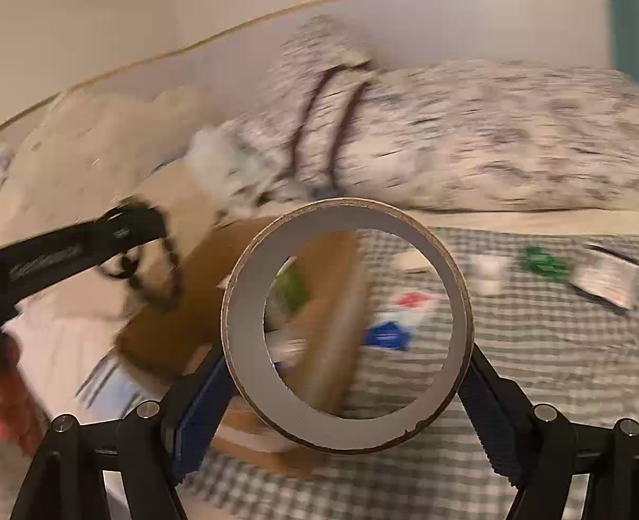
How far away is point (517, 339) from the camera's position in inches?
14.21

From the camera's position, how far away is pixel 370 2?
1017mm

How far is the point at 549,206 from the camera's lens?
21.14 inches

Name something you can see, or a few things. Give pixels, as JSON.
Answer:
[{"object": "smooth ring-shaped tape roll", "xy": [348, 330]}]

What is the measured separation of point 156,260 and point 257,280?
0.56 metres

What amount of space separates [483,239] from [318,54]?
2.325 feet

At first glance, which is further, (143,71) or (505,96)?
(143,71)

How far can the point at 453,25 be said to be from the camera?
948 millimetres

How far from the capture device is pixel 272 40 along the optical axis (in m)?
1.29

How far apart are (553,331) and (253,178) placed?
2.403 feet

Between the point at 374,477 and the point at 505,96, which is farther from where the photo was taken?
the point at 505,96

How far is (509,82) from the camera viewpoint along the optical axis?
644 millimetres

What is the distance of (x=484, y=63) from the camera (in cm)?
68.4

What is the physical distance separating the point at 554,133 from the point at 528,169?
0.13 m

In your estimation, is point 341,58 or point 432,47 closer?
point 341,58

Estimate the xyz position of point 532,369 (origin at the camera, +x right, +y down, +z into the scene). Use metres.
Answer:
(0.252, 0.134, 0.318)

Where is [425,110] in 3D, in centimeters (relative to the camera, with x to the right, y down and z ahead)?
(22.0, -31.6, 61.6)

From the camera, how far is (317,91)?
0.68 meters
